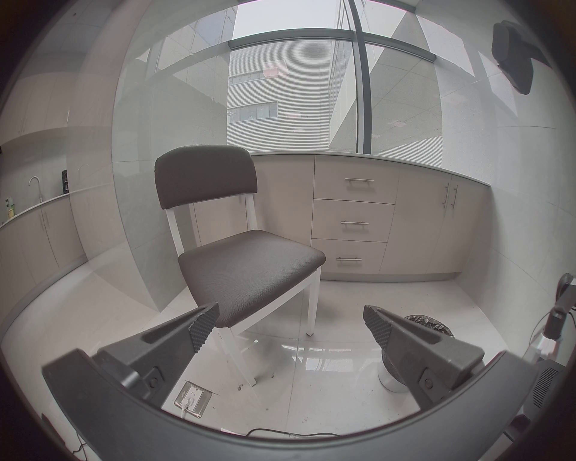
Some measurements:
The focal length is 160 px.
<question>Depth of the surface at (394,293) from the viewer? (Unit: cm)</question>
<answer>85.4cm</answer>
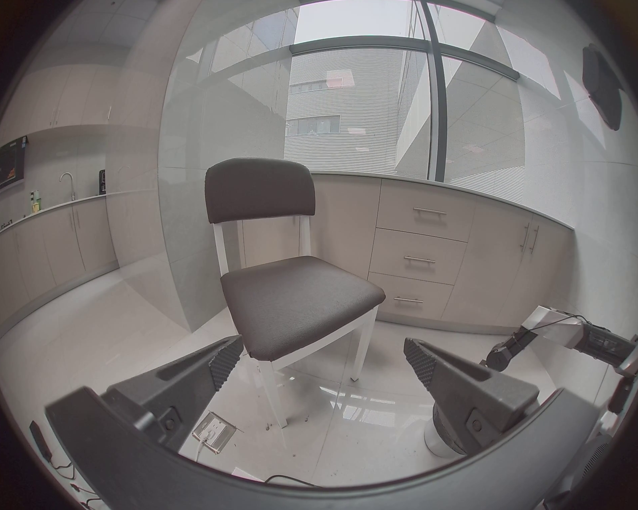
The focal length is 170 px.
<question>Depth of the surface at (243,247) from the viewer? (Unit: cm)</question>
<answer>103.5cm</answer>
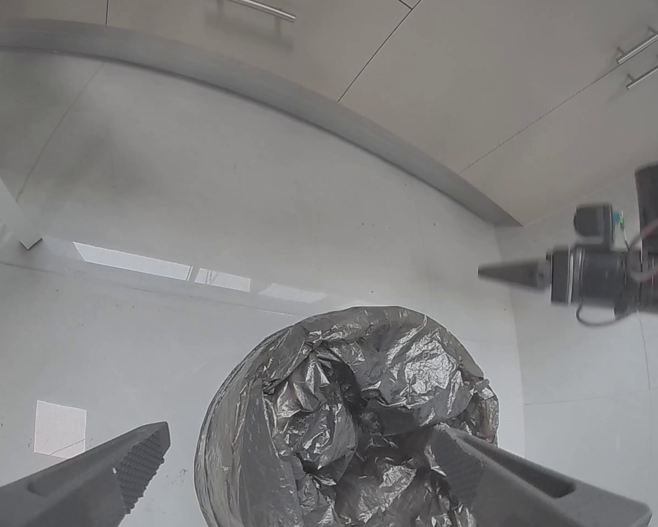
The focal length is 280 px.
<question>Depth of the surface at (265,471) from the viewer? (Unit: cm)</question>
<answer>11.1cm</answer>
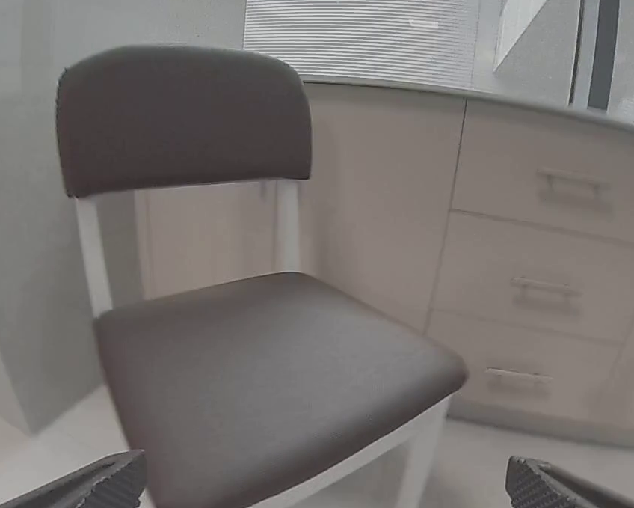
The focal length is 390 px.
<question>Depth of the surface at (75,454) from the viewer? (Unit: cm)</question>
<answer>72.6cm</answer>
